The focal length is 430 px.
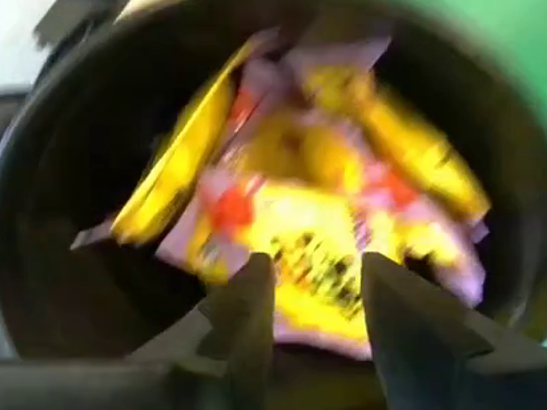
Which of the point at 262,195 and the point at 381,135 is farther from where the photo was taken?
the point at 262,195

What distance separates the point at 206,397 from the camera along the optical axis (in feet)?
0.15

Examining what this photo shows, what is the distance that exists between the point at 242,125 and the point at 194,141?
23 mm

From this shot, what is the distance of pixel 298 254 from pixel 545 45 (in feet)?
0.53

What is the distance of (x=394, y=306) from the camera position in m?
0.08

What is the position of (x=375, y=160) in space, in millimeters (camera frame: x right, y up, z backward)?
(30, 13, -127)

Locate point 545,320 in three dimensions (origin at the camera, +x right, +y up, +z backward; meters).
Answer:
(0.072, -0.031, -0.113)

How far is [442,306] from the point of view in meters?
0.07

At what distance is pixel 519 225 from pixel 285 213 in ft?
0.22

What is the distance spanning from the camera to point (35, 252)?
0.392ft

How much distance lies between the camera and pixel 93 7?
193 millimetres

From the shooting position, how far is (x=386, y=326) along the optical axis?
0.287 ft

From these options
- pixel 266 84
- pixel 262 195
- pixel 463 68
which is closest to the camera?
pixel 463 68

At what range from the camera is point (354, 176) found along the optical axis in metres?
0.13

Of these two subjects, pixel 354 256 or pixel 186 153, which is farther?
pixel 186 153

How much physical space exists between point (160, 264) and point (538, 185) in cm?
13.3

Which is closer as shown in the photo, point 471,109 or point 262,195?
point 471,109

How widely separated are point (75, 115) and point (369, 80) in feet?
0.26

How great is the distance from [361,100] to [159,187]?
0.08 meters

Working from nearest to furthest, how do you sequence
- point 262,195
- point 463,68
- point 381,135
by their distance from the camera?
point 463,68 → point 381,135 → point 262,195

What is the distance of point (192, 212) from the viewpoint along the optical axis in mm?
168

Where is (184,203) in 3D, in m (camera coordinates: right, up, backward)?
(-0.034, 0.001, -0.167)

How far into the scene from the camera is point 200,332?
66 millimetres
